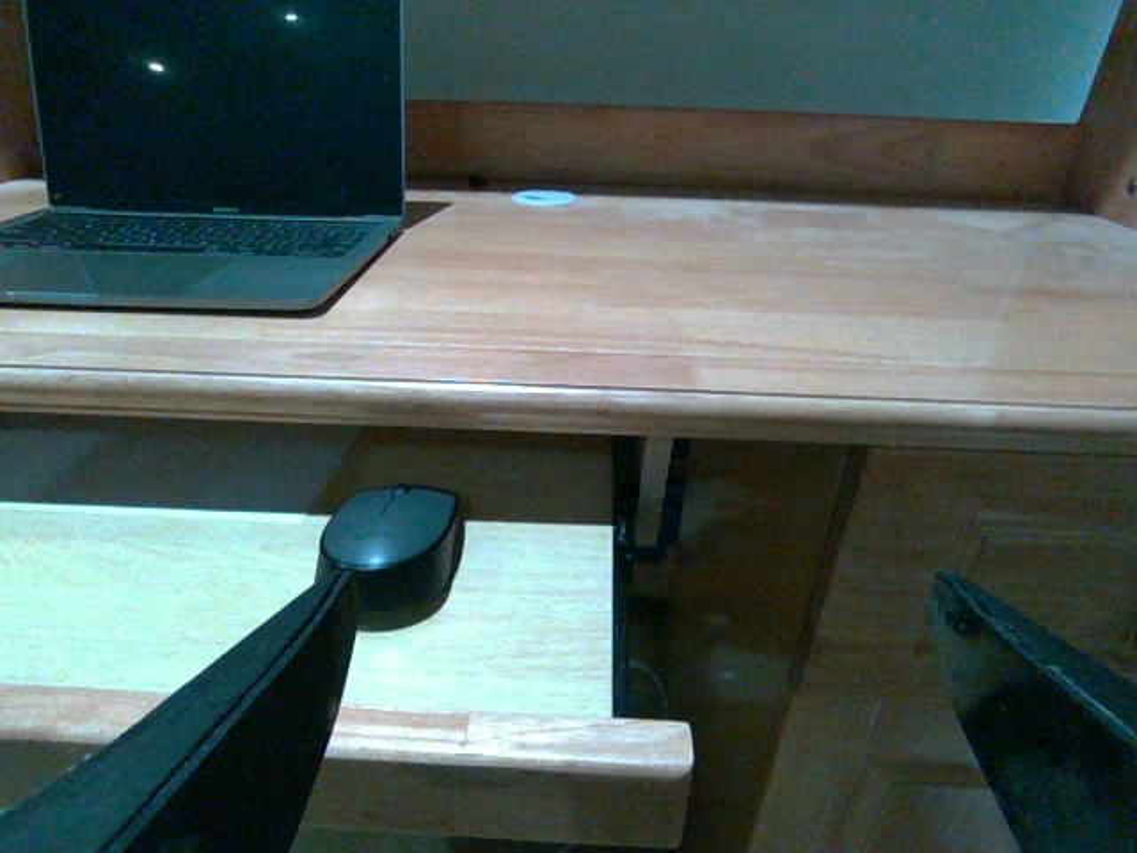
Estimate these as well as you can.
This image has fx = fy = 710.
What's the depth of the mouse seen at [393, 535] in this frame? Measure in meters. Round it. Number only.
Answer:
0.29
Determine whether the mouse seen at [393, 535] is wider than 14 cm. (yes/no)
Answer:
No.
